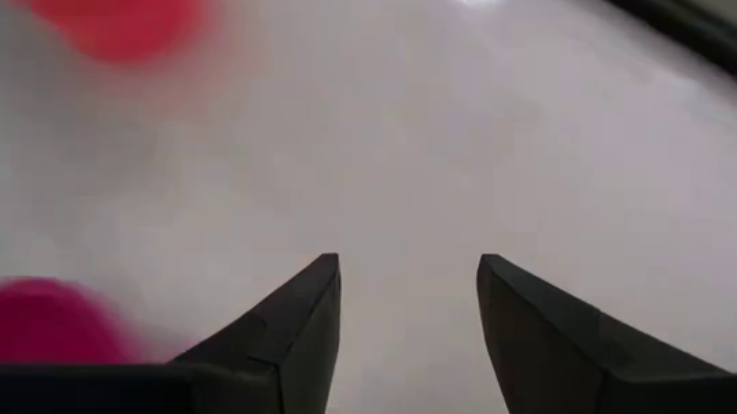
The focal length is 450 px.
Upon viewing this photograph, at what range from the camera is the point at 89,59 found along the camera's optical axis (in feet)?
0.964

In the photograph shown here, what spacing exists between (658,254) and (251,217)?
21.4 cm

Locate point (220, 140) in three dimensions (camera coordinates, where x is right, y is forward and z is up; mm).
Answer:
(-89, 264, 40)

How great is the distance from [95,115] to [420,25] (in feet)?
0.718

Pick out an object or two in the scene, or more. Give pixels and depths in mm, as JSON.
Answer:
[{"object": "magenta bowl", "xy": [18, 320], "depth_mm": 178}]

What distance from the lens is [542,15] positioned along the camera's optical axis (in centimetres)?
30.0

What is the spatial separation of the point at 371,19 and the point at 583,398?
0.942 feet

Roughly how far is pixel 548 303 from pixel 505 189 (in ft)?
0.575

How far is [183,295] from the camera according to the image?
226mm

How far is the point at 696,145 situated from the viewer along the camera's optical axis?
0.836 ft

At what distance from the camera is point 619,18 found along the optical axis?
297 mm

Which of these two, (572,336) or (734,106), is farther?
(734,106)

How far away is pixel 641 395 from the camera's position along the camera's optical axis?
5.2 centimetres

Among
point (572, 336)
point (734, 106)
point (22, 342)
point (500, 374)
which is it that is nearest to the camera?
point (572, 336)

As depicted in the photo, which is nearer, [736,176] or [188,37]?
[736,176]

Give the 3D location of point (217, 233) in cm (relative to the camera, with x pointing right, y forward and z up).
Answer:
(-8.2, 23.9, -1.4)

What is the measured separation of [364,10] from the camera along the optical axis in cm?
30.7

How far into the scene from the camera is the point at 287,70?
28.5 cm
